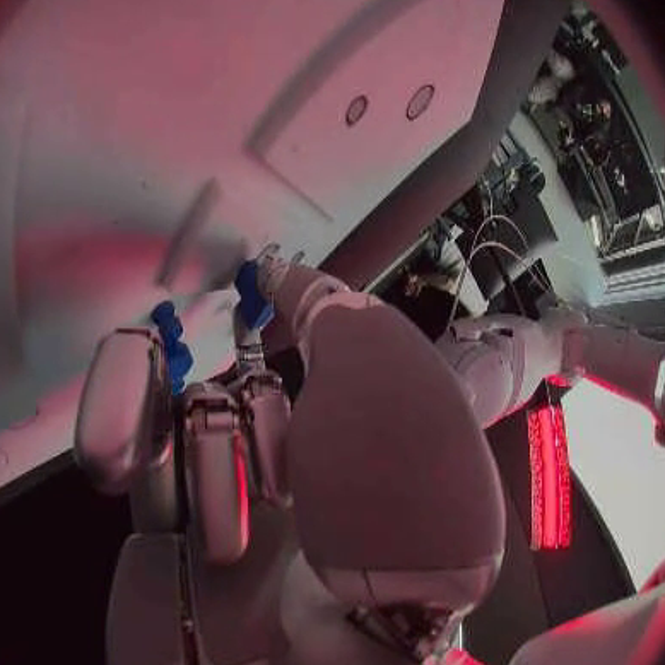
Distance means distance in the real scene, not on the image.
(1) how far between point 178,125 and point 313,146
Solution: Best guess: 57mm.
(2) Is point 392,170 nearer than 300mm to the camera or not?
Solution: yes
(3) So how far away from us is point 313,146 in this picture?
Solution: It's about 89mm away.
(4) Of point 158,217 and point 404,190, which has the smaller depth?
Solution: The closer one is point 158,217.
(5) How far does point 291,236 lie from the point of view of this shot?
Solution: 145mm.
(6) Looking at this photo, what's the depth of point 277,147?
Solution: Roughly 77mm from the viewpoint.
